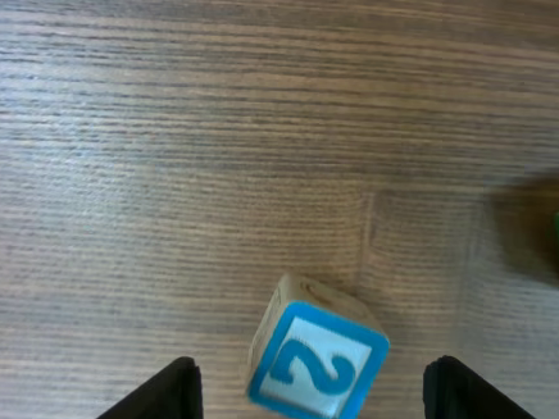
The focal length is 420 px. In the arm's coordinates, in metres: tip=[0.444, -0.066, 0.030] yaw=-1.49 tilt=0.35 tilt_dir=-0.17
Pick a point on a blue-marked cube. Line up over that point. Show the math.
Blue-marked cube: pixel (321, 345)
Going straight down, the gripper lands at: (313, 360)
Offset right in the picture ≈ 0.001 m
Offset up in the picture ≈ 0.004 m
Picture right, in the arm's axes = (cos(yaw), sin(yaw)) = (cos(-1.49), sin(-1.49)) = (0.081, -0.997)
Picture up, in the arm's axes = (-sin(yaw), cos(yaw)) = (0.997, 0.081)
Move = offset right × picture right + offset up × picture up = 0.001 × (0.081, -0.997) + 0.004 × (0.997, 0.081) = (0.004, -0.001) m
Goal = tip + move = (0.444, -0.066) + (0.004, -0.001) = (0.448, -0.067) m
Length of the move = √(0.004² + (-0.001)²) = 0.004 m
Already lined up (within 0.02 m)? 0.004 < 0.02, so yes
